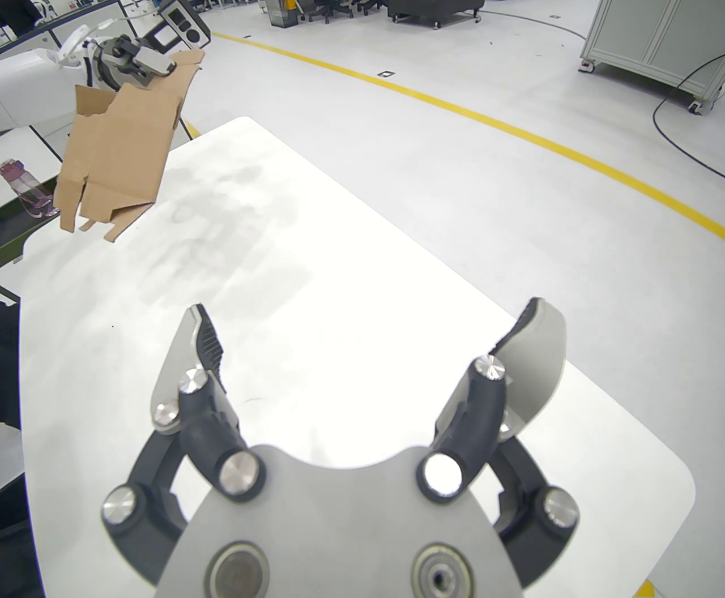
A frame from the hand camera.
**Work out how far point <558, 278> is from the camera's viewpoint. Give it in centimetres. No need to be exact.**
~102 cm.

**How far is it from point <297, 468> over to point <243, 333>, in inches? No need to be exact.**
~13 in.

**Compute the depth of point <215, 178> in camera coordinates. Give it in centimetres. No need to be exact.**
~54 cm.

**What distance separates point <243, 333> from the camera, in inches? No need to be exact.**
~14 in.

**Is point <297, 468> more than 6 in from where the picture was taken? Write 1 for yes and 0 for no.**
0

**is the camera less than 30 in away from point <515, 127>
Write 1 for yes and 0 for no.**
0

